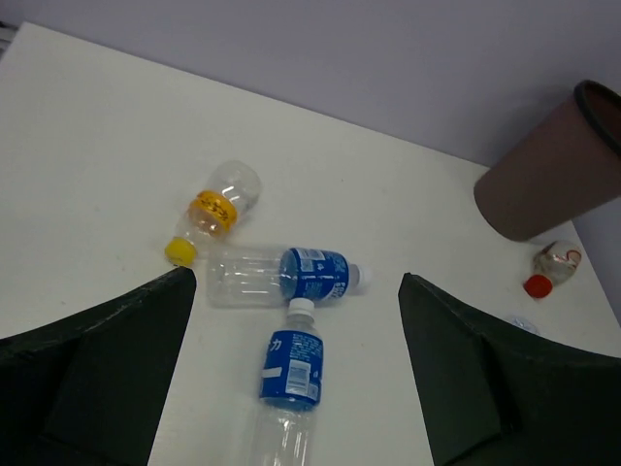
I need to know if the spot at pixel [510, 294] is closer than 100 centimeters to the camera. Yes
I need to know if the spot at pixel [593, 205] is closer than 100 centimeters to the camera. Yes
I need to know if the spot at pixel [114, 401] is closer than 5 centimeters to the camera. No
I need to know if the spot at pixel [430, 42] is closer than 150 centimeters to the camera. Yes
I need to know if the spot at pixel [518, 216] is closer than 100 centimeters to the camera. Yes
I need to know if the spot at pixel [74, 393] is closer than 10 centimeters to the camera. Yes
